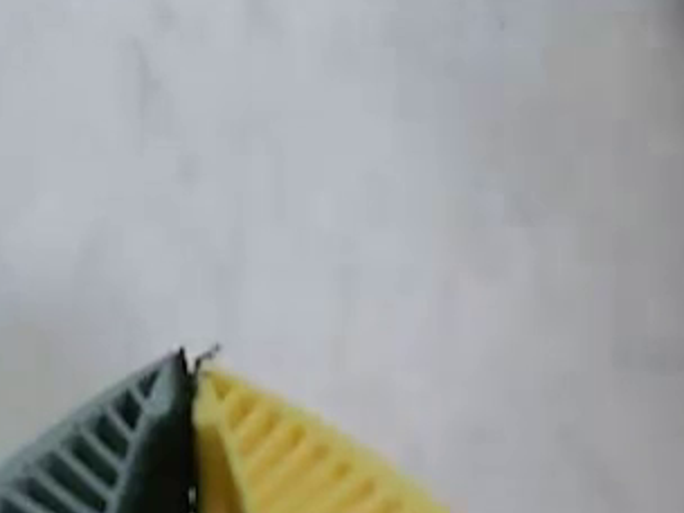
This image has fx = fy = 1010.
the depth at the point at 235,131? (Unit: inches) No need to be exact. Just the number.
7
Quick check: how far is the point at 192,95 from the point at 538,469? (Unit: inches) No need to be exact. Just the number.
4
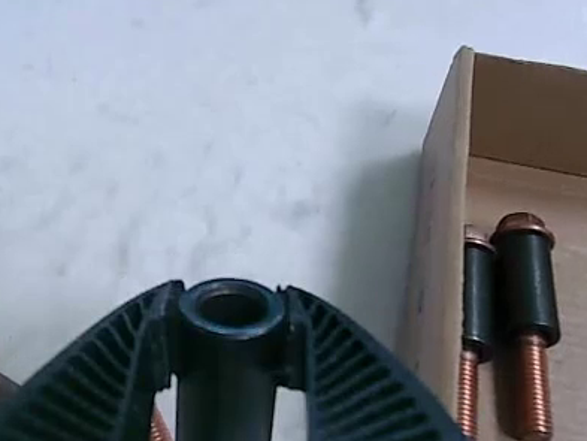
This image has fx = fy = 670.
the depth at the point at 511,208? (Unit: inches) No need to be exact. Just the number.
10
Quick check: how far is the point at 511,208 from the point at 262,356? (Unit: inches) No need to be exact. Just the number.
7
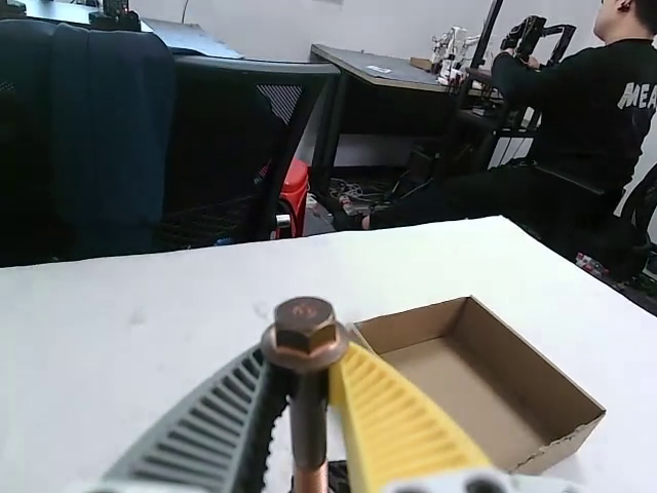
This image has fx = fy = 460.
the depth at the point at 305,337? (Unit: inches) No need to be exact. Just the number.
4
Quick check: how far is the point at 379,30 from the point at 402,427? (Unit: inches) No need to be exact. Just the number.
112
